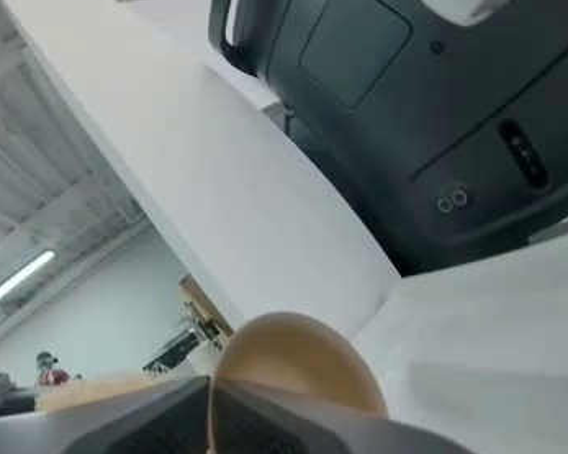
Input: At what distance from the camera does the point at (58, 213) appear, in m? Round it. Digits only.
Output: 2.16
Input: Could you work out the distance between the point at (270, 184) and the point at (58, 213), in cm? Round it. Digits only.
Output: 316
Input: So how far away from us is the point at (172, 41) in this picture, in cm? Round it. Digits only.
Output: 43
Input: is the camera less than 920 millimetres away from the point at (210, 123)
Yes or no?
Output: yes
